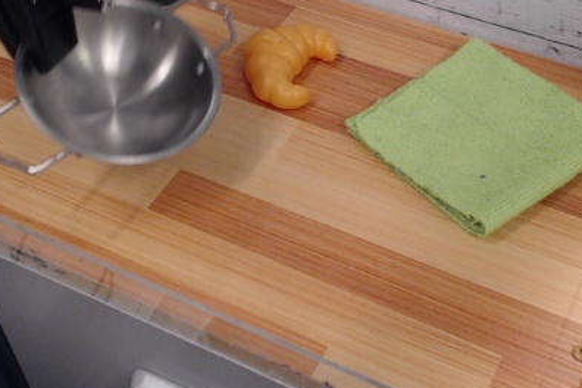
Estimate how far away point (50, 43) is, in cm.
42.2
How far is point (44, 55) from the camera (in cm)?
42.7
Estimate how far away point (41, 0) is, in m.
0.408
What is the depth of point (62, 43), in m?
0.438
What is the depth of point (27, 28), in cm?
41.8
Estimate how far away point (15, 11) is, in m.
0.412
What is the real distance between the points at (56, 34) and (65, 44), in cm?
0.8
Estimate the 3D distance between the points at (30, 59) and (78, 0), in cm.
5.8
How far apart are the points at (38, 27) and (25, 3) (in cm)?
1.3
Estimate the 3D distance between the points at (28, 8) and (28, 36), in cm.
1.9
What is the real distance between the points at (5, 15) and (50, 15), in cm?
2.6
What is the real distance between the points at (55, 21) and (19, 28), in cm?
1.8
